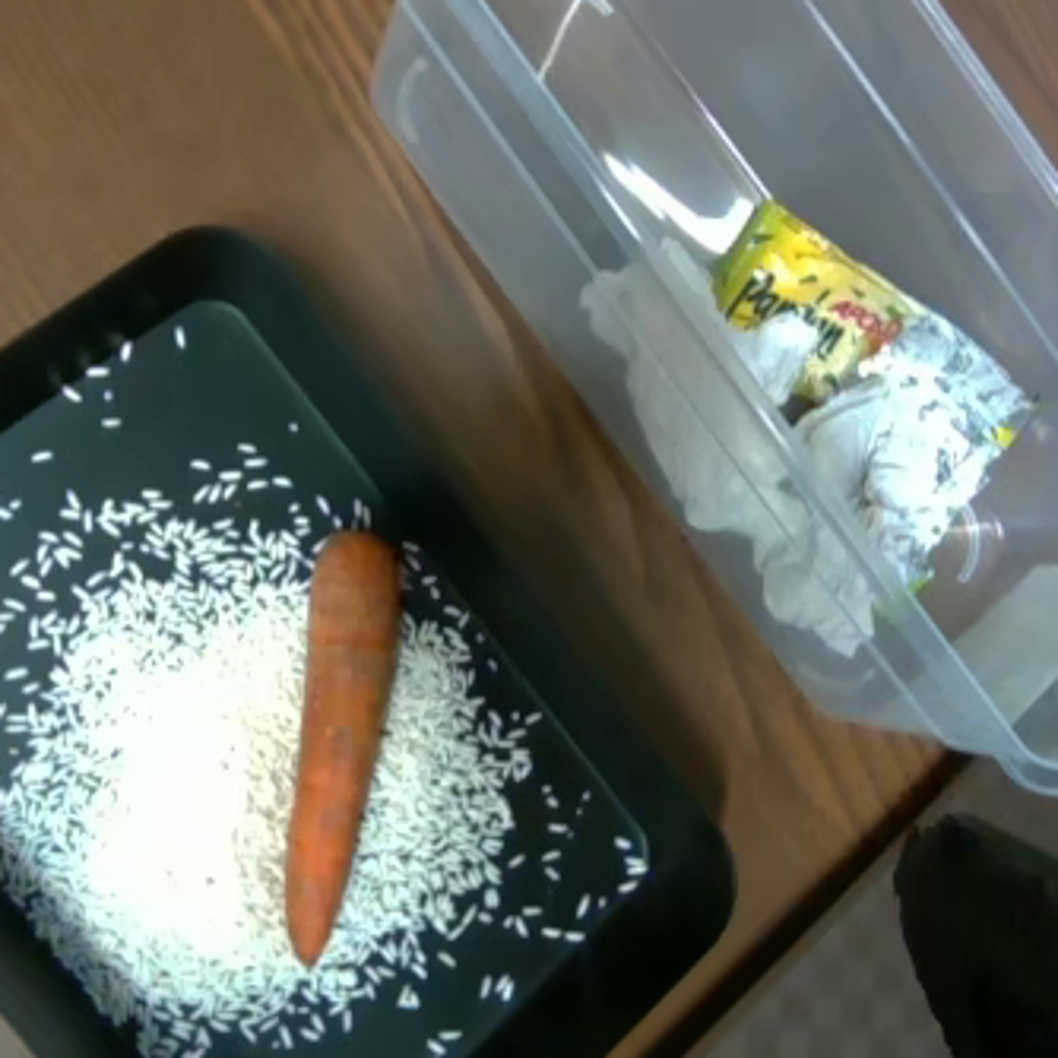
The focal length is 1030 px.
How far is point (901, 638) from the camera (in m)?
0.287
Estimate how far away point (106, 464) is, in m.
0.324
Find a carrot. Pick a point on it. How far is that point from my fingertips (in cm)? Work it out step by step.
Where the fingertips would meet: pixel (399, 876), depth ≈ 9.5 cm
Carrot: pixel (356, 593), depth ≈ 31.2 cm
Ahead = object depth − fingertip depth = 31.2 − 9.5 = 21.7 cm
Right of the fingertips ≈ -1.5 cm
Down from the fingertips ≈ -0.9 cm
Straight-line distance = √(ahead² + right² + down²) = √(21.7² + (-1.5)² + (-0.9)²) = 21.8 cm
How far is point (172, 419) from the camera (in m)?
0.331
